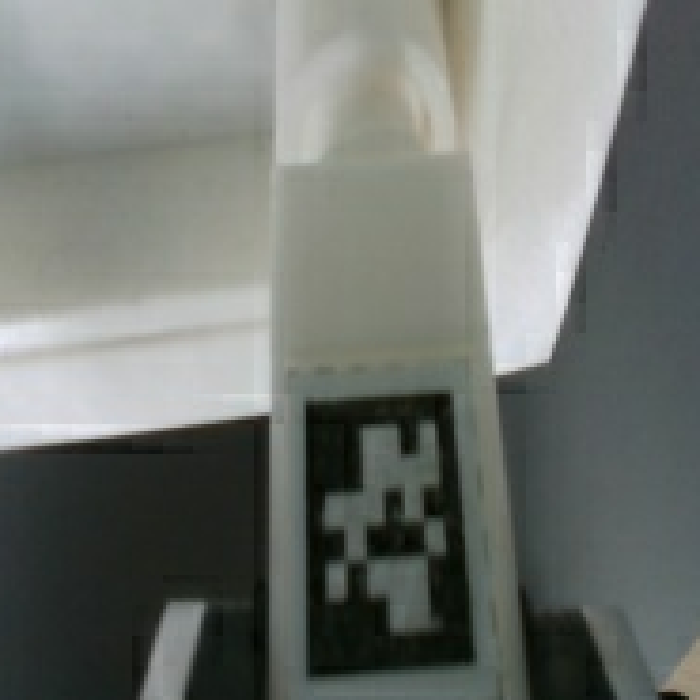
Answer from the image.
(1) What distance separates pixel (x=210, y=455) from pixel (x=13, y=66), in inches? Return JSON.
Solution: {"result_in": 4.2}
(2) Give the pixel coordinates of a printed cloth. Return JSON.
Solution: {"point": null}
